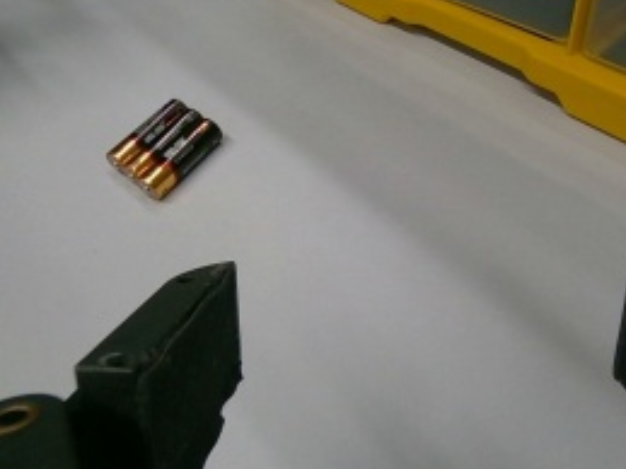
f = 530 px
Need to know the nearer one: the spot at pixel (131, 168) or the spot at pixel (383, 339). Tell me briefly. The spot at pixel (383, 339) is nearer.
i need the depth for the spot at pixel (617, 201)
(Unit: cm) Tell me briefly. Roughly 21.3 centimetres from the viewpoint.
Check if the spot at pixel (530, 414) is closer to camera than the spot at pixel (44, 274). yes
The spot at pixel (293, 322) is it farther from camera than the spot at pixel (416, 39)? no
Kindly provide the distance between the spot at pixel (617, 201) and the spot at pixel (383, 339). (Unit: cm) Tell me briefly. Roughly 11.9 centimetres in a straight line.
